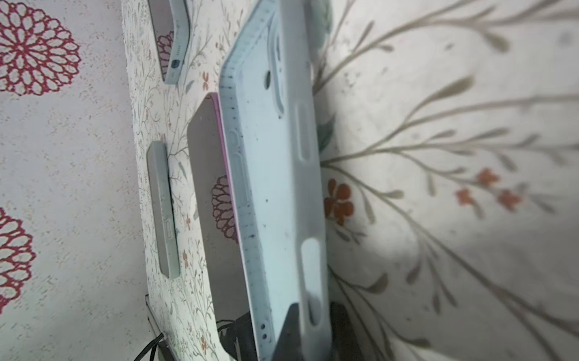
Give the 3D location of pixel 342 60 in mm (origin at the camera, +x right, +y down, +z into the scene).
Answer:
(17, -36, 84)

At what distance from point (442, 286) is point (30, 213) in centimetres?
71.9

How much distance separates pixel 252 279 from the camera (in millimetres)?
138

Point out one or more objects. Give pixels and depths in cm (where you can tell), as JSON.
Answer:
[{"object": "phone", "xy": [218, 224]}, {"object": "case", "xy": [269, 164], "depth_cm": 12.3}]

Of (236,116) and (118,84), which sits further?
(118,84)

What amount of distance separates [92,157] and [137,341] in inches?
14.99

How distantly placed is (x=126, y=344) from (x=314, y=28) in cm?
74.1

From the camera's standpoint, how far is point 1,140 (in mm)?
551

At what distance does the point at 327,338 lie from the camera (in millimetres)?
77

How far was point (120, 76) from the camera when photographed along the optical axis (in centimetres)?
64.9

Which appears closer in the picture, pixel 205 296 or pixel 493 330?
pixel 493 330

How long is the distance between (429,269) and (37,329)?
0.735m

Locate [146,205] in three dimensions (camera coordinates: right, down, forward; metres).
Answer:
(-0.246, 0.039, 0.511)

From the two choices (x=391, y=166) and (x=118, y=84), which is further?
(x=118, y=84)

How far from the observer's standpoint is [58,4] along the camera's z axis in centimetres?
60.0

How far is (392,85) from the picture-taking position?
7.0cm

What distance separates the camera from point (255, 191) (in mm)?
139

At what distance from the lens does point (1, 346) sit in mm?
540
